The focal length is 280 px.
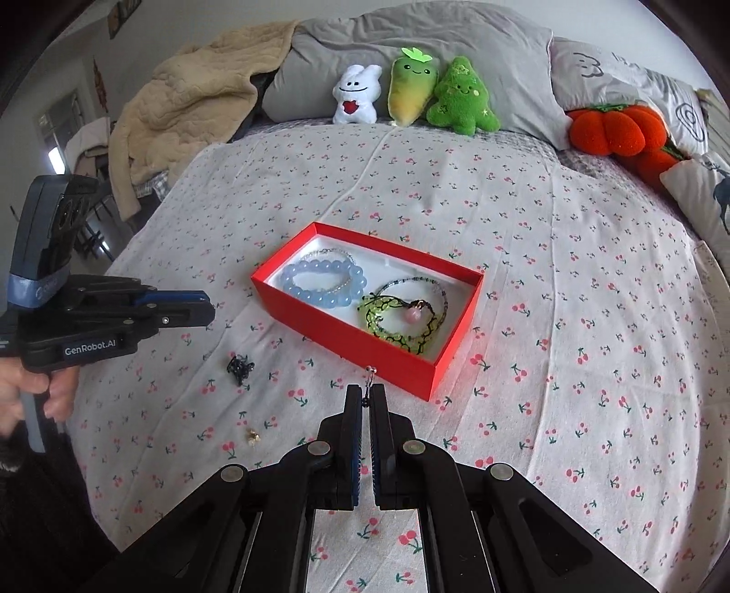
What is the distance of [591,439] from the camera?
6.30 inches

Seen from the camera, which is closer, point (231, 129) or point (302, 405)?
point (302, 405)

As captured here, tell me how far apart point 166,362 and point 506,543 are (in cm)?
32.6

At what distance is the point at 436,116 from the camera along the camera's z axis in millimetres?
492

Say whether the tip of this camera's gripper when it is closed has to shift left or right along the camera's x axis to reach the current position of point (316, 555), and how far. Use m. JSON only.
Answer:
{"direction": "left", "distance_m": 0.035}

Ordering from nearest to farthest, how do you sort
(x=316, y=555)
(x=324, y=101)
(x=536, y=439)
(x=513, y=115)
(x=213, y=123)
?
(x=316, y=555)
(x=536, y=439)
(x=513, y=115)
(x=324, y=101)
(x=213, y=123)

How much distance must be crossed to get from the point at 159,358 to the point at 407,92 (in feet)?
2.220

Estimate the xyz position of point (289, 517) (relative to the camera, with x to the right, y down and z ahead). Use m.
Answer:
(-0.018, 0.045, 0.051)

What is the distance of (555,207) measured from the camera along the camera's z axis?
1.028 feet

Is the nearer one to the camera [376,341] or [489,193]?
[376,341]

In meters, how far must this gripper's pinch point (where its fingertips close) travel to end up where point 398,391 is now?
0.088

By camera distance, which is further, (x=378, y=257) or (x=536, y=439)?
(x=378, y=257)

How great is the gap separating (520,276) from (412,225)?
0.136 meters

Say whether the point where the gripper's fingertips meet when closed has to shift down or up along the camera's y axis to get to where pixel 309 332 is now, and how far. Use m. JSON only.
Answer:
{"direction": "up", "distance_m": 0.026}

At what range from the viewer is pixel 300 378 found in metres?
0.229

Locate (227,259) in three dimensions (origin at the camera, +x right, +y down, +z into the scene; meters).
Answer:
(-0.180, -0.080, 0.328)

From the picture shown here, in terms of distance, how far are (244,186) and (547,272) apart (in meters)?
0.511

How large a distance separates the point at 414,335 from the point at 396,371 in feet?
0.095

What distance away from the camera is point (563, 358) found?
20.7cm

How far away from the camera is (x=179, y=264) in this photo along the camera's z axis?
340 mm

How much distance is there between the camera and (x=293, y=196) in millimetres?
392

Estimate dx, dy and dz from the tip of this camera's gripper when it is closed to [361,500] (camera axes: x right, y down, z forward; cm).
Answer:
(-0.5, 8.6, 3.6)

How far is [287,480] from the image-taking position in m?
0.064

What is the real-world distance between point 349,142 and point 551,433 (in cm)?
52.3

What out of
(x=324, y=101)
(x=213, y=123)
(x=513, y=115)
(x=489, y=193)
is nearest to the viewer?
(x=489, y=193)

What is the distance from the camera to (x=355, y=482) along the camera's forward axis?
7.0 centimetres

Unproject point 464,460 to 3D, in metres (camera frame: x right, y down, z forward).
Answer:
(0.069, 0.098, 0.172)
